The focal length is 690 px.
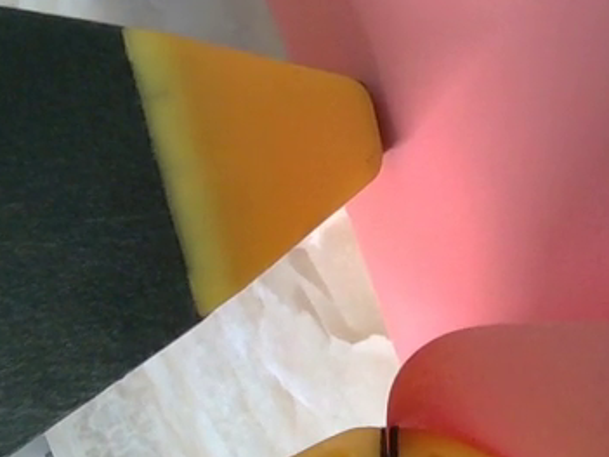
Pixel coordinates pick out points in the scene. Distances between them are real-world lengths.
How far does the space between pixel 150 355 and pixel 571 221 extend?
55 millimetres

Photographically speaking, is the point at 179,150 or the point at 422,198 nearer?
the point at 179,150

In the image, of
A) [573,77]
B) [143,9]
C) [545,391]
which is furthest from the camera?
[143,9]

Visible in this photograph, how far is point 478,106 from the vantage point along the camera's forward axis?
9.1 centimetres

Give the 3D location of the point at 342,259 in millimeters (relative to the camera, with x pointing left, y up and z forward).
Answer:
(-8, -6, 133)

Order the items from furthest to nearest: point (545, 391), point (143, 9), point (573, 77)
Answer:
point (143, 9) → point (545, 391) → point (573, 77)

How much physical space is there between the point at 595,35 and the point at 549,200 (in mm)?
23

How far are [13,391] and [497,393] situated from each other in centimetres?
6.6

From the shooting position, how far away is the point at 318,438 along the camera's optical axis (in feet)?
0.560

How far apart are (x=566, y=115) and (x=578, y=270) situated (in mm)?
21

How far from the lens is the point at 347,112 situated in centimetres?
10.1

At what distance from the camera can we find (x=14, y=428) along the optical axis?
0.083m

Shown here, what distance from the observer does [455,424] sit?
0.103 m

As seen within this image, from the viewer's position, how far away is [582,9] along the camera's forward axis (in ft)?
0.240

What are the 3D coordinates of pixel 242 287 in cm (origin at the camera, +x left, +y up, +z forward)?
(0.8, -0.7, 8.9)

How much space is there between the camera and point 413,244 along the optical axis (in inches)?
4.45

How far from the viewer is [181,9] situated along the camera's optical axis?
0.499 feet

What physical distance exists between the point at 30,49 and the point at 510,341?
75 millimetres

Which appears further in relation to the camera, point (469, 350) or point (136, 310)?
point (469, 350)

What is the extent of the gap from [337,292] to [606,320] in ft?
0.203

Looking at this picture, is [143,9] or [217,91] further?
[143,9]

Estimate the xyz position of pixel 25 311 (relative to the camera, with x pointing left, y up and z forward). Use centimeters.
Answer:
(3.1, -0.9, 8.0)

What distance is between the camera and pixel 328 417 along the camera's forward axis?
0.162m
